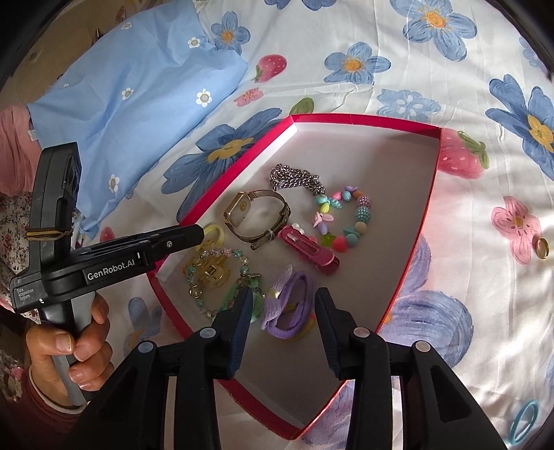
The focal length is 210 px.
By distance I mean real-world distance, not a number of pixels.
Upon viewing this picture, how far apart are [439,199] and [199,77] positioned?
0.605 m

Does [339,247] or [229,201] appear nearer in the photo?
[339,247]

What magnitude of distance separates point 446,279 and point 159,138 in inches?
23.35

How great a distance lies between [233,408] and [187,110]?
0.591 meters

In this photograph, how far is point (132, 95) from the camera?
43.6 cm

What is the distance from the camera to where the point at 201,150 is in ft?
1.214

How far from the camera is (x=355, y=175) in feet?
0.654

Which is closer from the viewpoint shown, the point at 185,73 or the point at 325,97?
the point at 325,97

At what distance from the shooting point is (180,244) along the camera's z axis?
0.160m

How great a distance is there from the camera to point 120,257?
99 millimetres

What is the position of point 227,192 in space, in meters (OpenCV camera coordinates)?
(-0.064, -0.054, 0.248)

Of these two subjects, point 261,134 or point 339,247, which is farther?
point 261,134

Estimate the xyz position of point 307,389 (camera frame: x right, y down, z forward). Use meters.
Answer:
(0.017, 0.096, 0.108)

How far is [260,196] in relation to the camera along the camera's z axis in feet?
0.722

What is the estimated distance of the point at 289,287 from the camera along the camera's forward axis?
0.141m

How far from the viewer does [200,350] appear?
2.62 inches

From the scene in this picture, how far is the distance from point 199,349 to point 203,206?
193 millimetres
